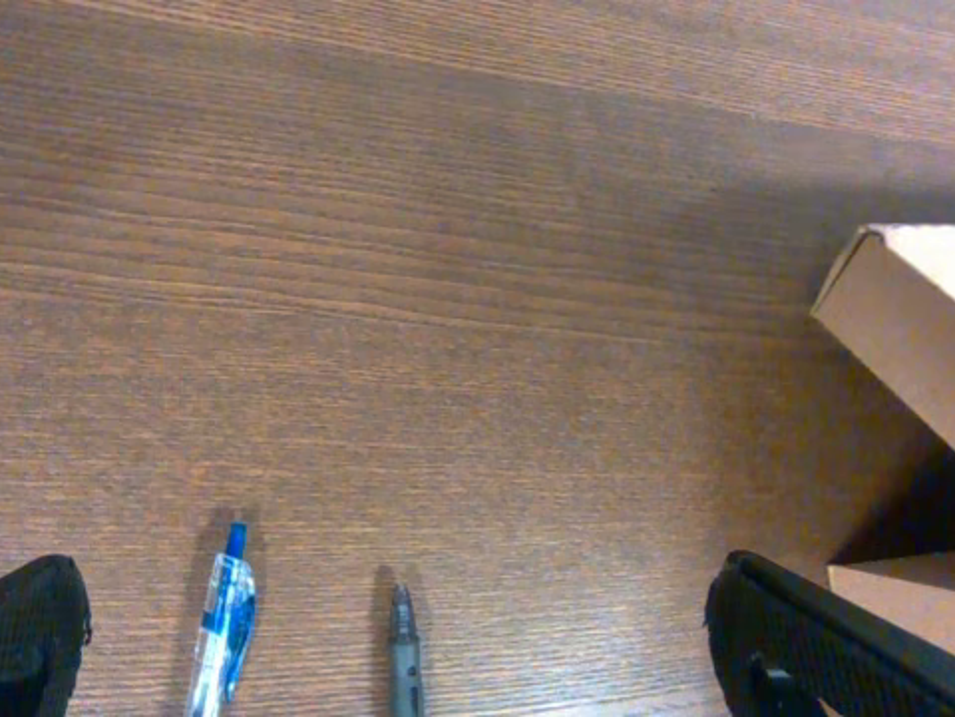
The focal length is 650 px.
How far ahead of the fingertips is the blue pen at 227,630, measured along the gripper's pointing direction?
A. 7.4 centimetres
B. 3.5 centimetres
A
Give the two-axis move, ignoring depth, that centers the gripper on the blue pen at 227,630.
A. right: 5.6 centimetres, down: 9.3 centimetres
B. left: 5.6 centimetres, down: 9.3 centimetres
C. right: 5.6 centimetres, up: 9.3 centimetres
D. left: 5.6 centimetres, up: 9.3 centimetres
B
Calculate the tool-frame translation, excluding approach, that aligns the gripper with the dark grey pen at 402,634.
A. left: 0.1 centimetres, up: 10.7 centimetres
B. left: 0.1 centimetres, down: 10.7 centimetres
B
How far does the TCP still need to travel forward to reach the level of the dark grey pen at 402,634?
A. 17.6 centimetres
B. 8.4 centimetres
B
